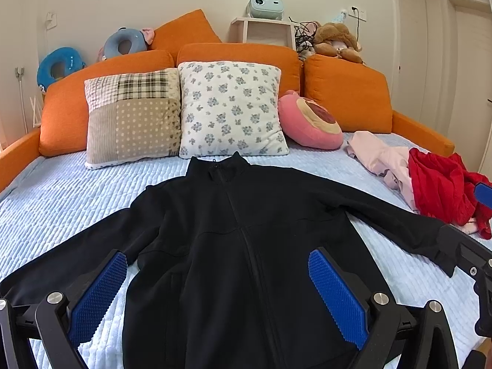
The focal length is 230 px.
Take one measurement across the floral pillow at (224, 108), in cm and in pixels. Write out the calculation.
Real size ~ 36.0 cm
Edge pixels: (181, 110), (277, 107)
Apparent size = sqrt((277 - 181)**2 + (110 - 107)**2) = 96 px
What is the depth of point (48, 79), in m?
0.942
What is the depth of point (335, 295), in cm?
7.8
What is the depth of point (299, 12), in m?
0.985
